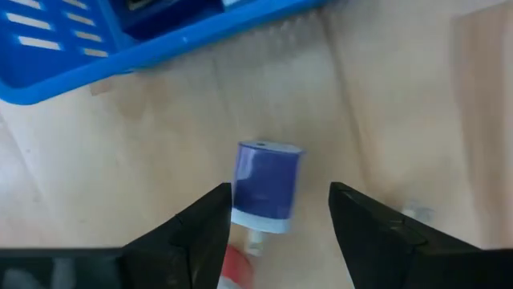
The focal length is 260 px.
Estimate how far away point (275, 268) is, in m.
0.14
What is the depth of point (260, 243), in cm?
14.1
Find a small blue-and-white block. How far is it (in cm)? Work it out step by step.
Pixel: (266, 186)
Endpoints: (233, 181), (294, 191)
Size in the image = √((294 - 233)² + (191 - 181)²) = 62 px
True size ≈ 2.7 cm
Depth = focal length · true size / size in the image = 260 · 2.7 / 62 = 11.3 cm
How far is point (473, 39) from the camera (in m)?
0.13
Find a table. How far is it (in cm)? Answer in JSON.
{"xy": [385, 112], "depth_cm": 13.2}
